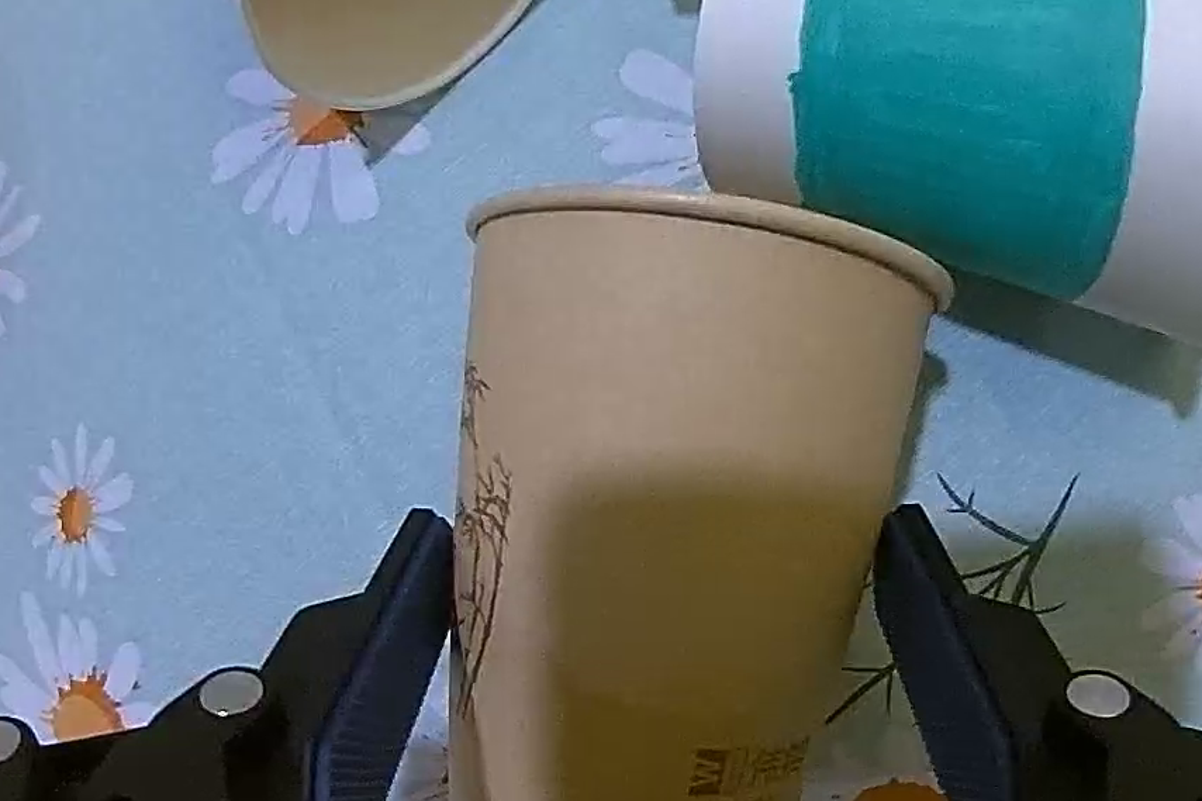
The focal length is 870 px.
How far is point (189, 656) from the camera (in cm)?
15.4
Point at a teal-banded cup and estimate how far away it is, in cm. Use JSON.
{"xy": [1061, 100], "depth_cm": 10.3}
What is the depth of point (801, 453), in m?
0.10
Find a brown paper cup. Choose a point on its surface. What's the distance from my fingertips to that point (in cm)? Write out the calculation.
Where the fingertips would meet: pixel (669, 535), depth ≈ 13.1 cm
Brown paper cup: pixel (686, 373), depth ≈ 9.5 cm
Forward = object depth - fingertip depth = 9.5 - 13.1 = -3.6 cm
Right of the fingertips ≈ 0.2 cm
Down from the fingertips ≈ -2.8 cm
Total distance = √(forward² + right² + down²) = √((-3.6)² + 0.2² + (-2.8)²) = 4.6 cm
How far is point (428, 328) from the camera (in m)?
0.17
